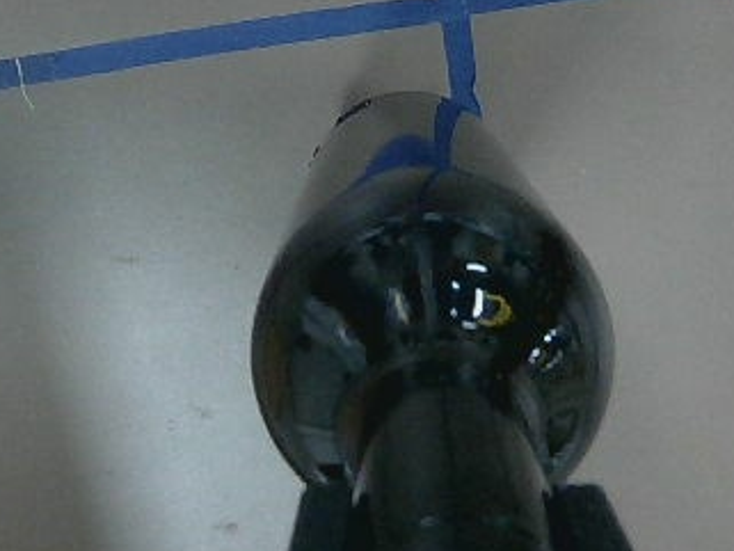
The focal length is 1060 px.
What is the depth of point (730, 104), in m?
0.378
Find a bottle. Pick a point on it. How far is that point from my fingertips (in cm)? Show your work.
Where the fingertips would meet: pixel (451, 550), depth ≈ 16.0 cm
Bottle: pixel (435, 344), depth ≈ 17.8 cm
Forward = object depth − fingertip depth = 17.8 − 16.0 = 1.8 cm
Right of the fingertips ≈ -0.1 cm
Down from the fingertips ≈ -2.8 cm
Distance = √(forward² + right² + down²) = √(1.8² + (-0.1)² + (-2.8)²) = 3.3 cm
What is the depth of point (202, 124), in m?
0.377
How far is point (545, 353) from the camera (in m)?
0.187
